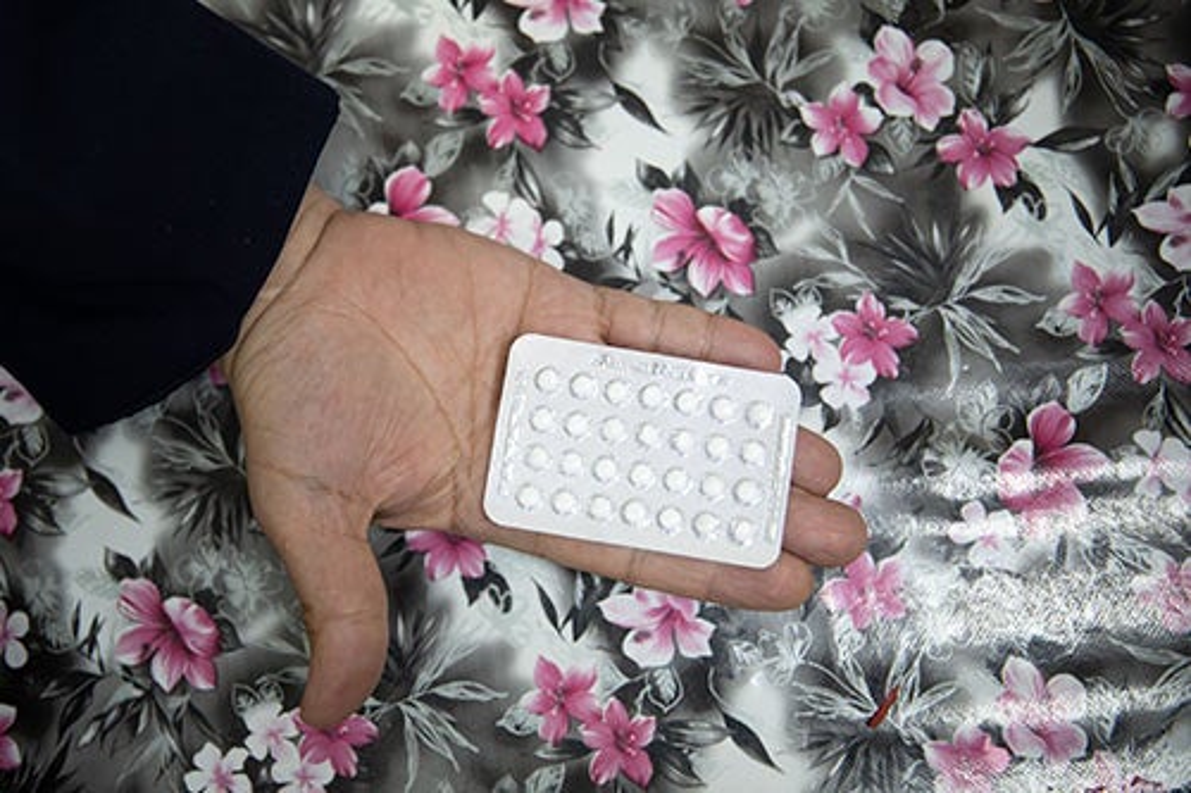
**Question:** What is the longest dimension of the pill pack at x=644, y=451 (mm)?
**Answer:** 78 millimeters

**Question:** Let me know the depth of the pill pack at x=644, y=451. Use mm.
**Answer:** 458 millimeters

